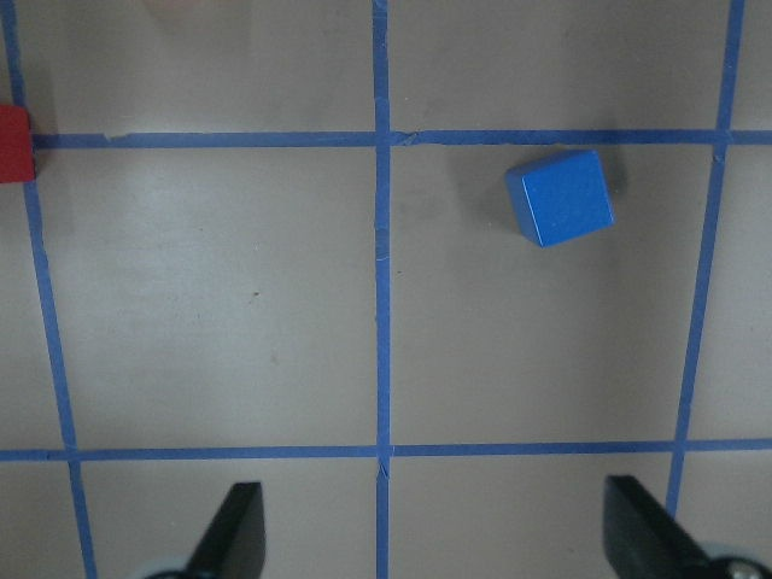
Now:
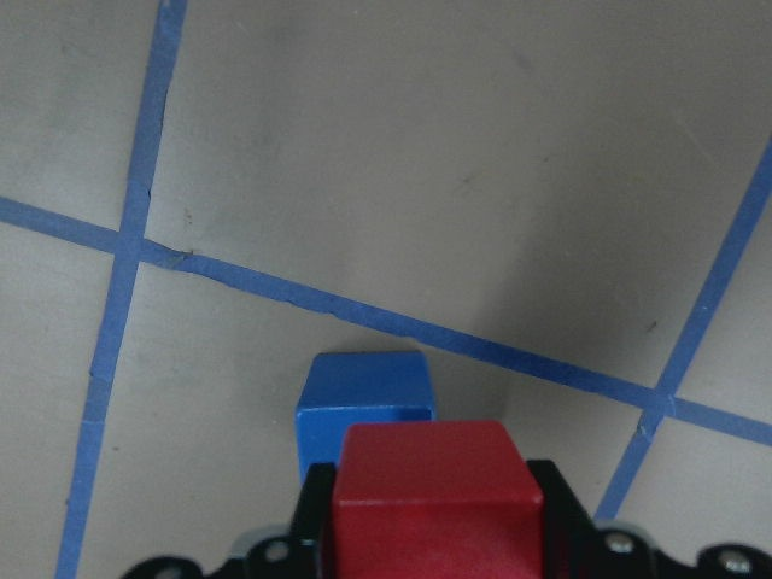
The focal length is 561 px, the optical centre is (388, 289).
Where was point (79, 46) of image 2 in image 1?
[333, 28]
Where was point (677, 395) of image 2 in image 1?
[731, 128]
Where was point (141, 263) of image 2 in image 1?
[392, 146]
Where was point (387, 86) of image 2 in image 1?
out of view
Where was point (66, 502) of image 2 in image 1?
[375, 319]
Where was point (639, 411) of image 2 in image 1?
[711, 146]
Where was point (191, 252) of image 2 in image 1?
[419, 130]
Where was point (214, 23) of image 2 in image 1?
out of view
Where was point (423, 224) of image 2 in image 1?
[549, 69]
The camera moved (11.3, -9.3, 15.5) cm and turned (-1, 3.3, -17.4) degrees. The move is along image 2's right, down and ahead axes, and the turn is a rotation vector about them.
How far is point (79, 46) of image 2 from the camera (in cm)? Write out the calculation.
Same point in image 1: (333, 28)
Lens distortion: small
Corrected for the turn = (333, 28) rotated by (1, -3.3, 17.4) degrees = (383, 6)
Disparity in x = 383 − 79 = 304 px
Pixels from centre = 383 − 388 = -5 px
Depth = (focal length × move right − pixels from centre × move ahead) ÷ disparity = (561 × 11.3 − (-5) × 15.5) ÷ 304 = (6339.3 − (-77.5)) ÷ 304 = 6416.8 ÷ 304 = 21.1 cm
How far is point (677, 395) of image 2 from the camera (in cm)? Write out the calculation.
Same point in image 1: (731, 128)
Lens distortion: small
Corrected for the turn = (731, 128) rotated by (1, -3.3, 17.4) degrees = (722, 225)
Disparity in y = 225 − 395 = -170 px
Pixels from centre = 225 − 289 = -64 px
Depth = (focal length × move down − pixels from centre × move ahead) ÷ disparity = (561 × (-9.3) − (-64) × 15.5) ÷ (-170) = (-5217.3 − (-992)) ÷ (-170) = -4225.3 ÷ (-170) = 24.9 cm
